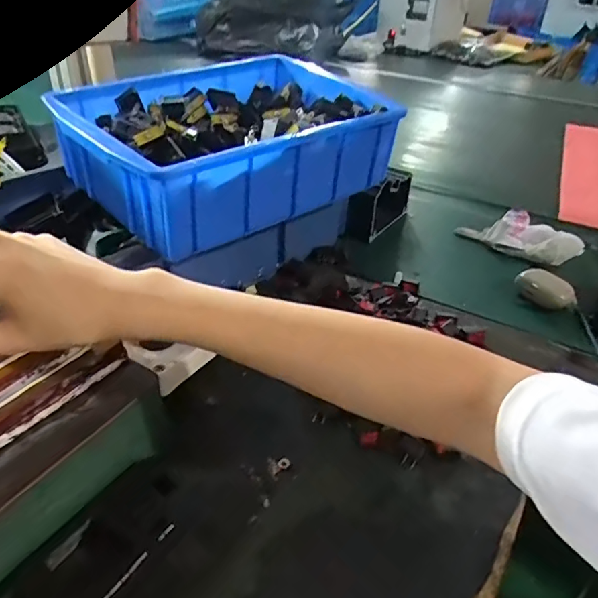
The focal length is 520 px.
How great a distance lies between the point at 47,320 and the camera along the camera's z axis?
0.282m

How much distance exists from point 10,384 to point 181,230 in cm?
16.3

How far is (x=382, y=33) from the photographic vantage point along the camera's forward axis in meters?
1.570

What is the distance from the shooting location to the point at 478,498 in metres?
0.369

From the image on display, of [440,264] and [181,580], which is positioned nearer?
[181,580]

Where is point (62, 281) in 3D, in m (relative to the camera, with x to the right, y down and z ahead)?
(-0.128, -0.009, 0.283)

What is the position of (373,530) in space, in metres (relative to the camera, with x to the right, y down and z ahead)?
(0.049, 0.153, 0.344)

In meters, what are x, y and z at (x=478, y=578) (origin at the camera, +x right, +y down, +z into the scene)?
(0.110, 0.171, 0.320)

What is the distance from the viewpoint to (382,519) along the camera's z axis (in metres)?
0.353

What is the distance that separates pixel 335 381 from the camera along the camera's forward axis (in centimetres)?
30.9

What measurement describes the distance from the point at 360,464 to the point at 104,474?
0.584 feet

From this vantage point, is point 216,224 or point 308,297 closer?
point 216,224

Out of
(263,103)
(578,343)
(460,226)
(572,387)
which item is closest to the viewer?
(572,387)

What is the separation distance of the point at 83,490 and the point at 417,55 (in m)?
1.537

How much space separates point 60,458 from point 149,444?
0.229ft

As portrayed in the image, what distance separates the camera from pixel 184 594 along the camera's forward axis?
0.995 feet

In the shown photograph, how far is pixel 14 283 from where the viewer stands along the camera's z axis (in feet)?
0.902

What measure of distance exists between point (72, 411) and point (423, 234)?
1.627 ft

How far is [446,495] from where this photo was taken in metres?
0.372

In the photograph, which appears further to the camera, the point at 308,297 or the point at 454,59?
the point at 454,59

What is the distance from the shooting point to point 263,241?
0.553 metres

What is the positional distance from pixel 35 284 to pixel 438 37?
154.0 cm

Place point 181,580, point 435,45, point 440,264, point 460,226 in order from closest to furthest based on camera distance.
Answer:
point 181,580 → point 440,264 → point 460,226 → point 435,45
